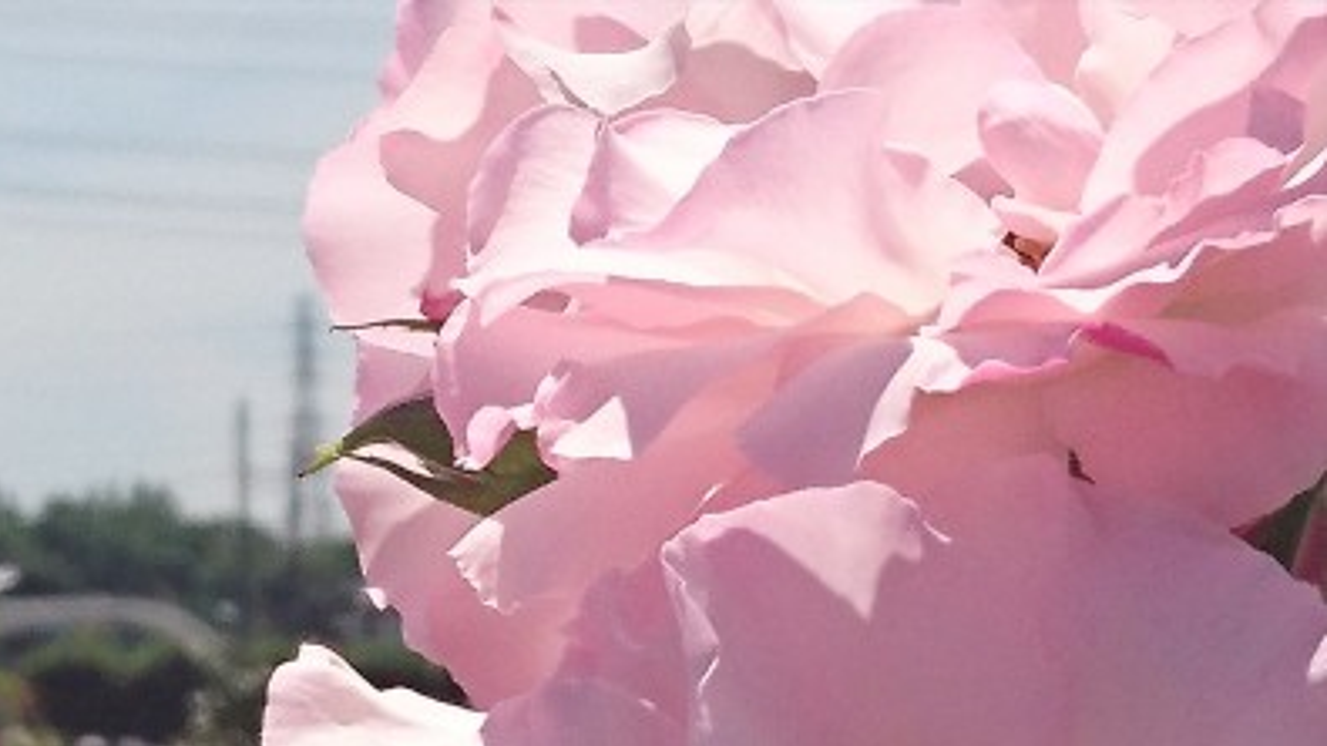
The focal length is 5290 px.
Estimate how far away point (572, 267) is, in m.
0.564
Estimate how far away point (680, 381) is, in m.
0.564
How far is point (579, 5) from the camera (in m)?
0.576
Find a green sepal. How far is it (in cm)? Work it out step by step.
Pixel: (438, 458)
Edge pixels: (320, 448), (549, 482)
Apparent size = √((549 - 320)² + (482 - 448)²) = 232 px
Physical size ≈ 2.5 cm
Distance = focal length × physical size / apparent size = 5290 × 2.5 / 232 = 57.0 cm
